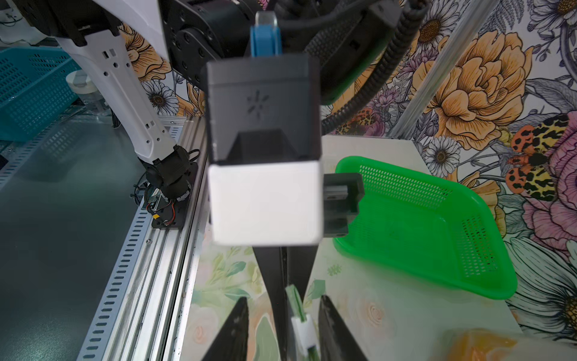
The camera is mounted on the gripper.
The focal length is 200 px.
Operator: Using depth, how far is the spot at pixel (73, 244) from the spot at pixel (518, 72)?
Robot: Best guess: 102.7 cm.
Operator: Is the spot at pixel (440, 346) nearer the camera than the spot at pixel (398, 82), or is it the reverse?
Robot: Going with the spot at pixel (440, 346).
Operator: Given the spot at pixel (73, 244) and the spot at pixel (422, 46), return the one closer to the camera.
Robot: Closer: the spot at pixel (73, 244)
Operator: Work out how far the spot at pixel (518, 72) is from the camera's viewpoint.
Robot: Roughly 44.3 cm.
